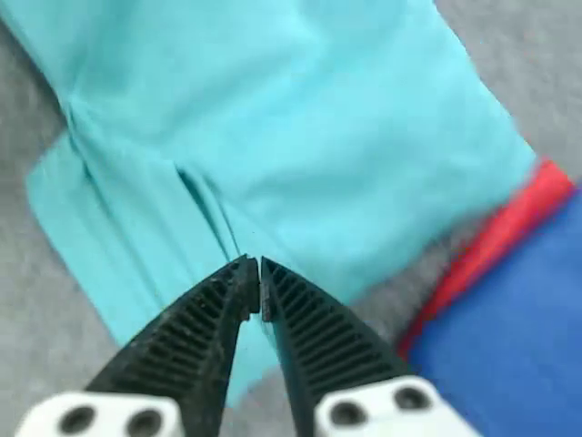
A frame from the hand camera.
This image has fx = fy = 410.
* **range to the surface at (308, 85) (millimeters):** 185
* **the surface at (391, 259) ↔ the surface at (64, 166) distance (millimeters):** 147
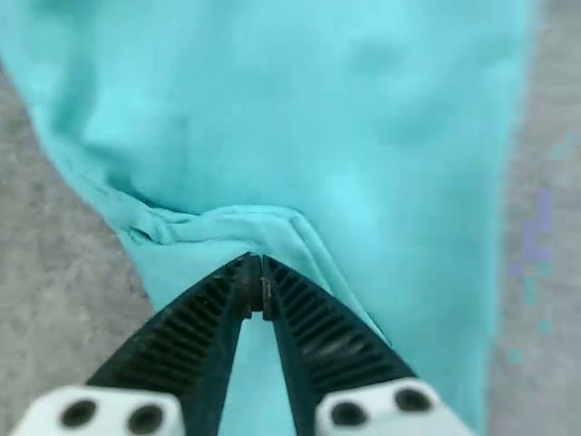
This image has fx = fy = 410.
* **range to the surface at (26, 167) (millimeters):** 141
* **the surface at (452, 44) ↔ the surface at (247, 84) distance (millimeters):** 64
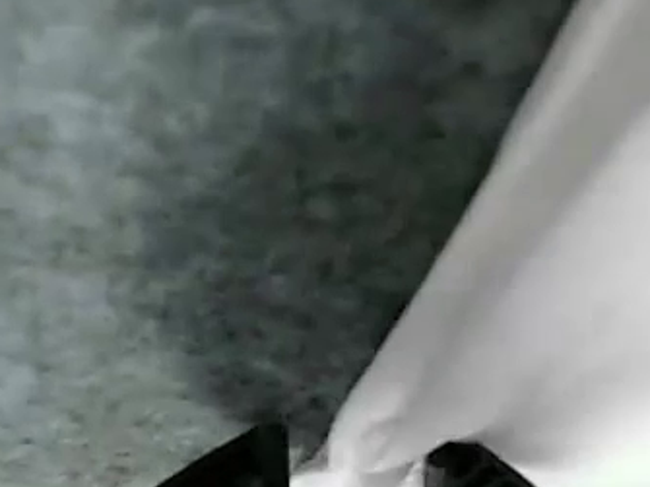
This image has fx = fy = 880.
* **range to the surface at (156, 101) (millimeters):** 70
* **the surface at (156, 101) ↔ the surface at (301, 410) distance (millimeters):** 57
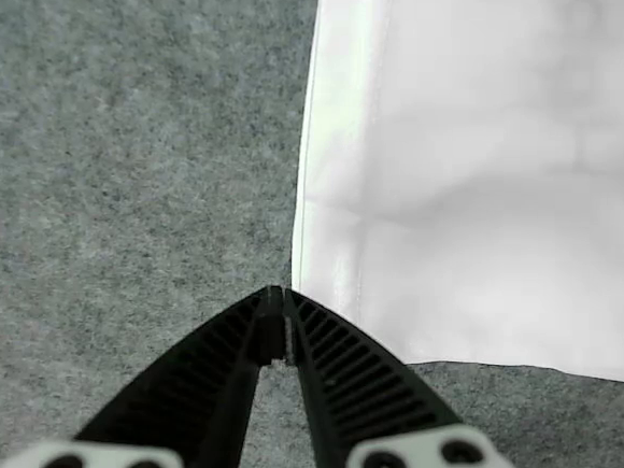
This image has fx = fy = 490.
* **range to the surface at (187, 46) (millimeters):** 141
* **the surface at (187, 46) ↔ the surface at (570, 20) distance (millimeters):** 111
